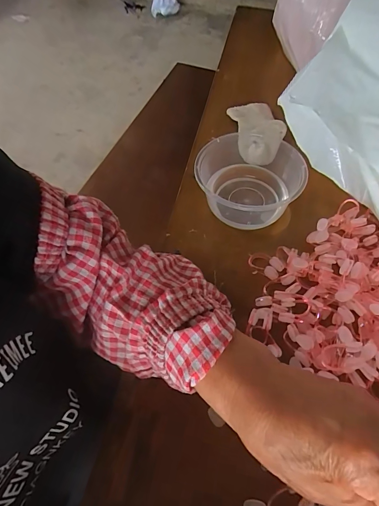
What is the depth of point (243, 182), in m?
0.323
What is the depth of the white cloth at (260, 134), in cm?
45.6
